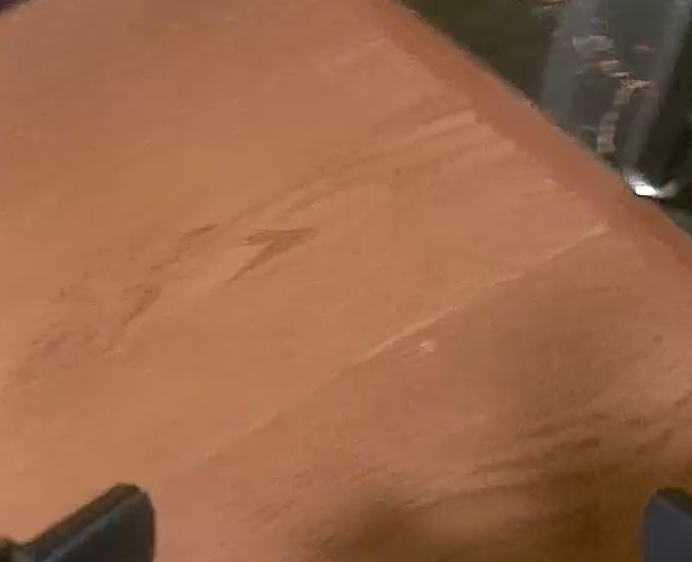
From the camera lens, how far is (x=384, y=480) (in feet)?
0.956

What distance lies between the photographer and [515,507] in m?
0.285

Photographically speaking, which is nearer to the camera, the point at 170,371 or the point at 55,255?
the point at 170,371

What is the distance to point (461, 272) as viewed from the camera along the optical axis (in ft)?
1.182

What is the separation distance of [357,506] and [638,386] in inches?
5.21

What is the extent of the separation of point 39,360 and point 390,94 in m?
0.245

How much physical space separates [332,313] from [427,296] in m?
0.043

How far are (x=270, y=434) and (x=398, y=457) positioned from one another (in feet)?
0.164

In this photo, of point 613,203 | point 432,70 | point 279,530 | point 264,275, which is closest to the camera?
point 279,530

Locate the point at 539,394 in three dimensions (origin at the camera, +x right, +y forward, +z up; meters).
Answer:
(0.079, 0.318, -0.046)

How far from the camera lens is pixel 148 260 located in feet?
1.177

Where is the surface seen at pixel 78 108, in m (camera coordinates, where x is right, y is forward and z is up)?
(-0.154, 0.433, 0.099)

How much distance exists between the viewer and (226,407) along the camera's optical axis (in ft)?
1.014

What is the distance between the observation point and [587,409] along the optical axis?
0.314 m

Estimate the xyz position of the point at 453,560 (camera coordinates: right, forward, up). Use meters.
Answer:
(0.038, 0.271, -0.100)

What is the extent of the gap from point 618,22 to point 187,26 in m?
0.300

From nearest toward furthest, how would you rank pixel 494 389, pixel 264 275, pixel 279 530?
pixel 279 530 < pixel 494 389 < pixel 264 275

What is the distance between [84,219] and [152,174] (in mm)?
43

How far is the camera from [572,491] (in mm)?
289

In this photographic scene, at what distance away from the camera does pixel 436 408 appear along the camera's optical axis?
0.313m

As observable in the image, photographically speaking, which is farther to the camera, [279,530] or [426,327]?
[426,327]

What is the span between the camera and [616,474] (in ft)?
0.966

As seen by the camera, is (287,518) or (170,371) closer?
(287,518)
